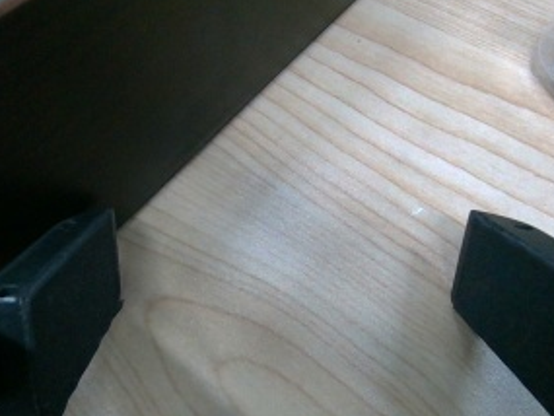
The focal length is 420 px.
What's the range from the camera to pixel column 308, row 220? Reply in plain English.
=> Its depth is about 11.2 centimetres.
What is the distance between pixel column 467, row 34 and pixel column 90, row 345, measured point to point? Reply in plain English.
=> About 15.1 centimetres.
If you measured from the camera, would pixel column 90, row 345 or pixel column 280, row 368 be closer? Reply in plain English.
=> Pixel column 90, row 345 is closer.
